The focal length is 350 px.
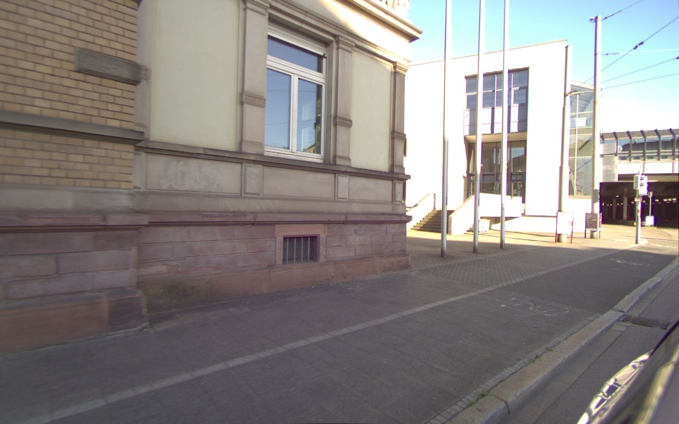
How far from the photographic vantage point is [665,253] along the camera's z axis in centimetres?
1193

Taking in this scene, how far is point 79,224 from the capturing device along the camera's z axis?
3386 millimetres

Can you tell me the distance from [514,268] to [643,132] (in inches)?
1668

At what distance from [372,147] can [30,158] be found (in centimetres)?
533

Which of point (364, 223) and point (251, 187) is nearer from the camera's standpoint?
point (251, 187)

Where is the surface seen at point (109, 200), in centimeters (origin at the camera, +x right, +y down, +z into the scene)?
(-233, -7, 363)

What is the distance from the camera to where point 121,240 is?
12.1ft

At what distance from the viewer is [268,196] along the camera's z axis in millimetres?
5474

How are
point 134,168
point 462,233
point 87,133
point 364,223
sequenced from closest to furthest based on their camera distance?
point 87,133 → point 134,168 → point 364,223 → point 462,233

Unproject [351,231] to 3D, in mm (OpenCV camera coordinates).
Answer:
(310, 434, 6596)

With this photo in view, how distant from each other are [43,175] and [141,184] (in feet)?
3.54

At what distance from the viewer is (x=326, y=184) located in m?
6.27

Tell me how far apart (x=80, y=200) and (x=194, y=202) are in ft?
4.58

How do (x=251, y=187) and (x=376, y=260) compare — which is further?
(x=376, y=260)

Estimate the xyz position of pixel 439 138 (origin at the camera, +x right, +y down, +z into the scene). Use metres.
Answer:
(7.31, -4.68, 24.63)

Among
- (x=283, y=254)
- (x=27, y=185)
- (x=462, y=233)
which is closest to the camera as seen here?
(x=27, y=185)

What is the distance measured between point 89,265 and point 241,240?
1.96 m

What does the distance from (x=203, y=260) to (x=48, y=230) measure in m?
1.80

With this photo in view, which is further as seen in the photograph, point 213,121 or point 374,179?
point 374,179

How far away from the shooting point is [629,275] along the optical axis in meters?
7.84

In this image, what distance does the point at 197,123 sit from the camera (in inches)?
191

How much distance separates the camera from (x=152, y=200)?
172 inches

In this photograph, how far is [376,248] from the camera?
704 centimetres
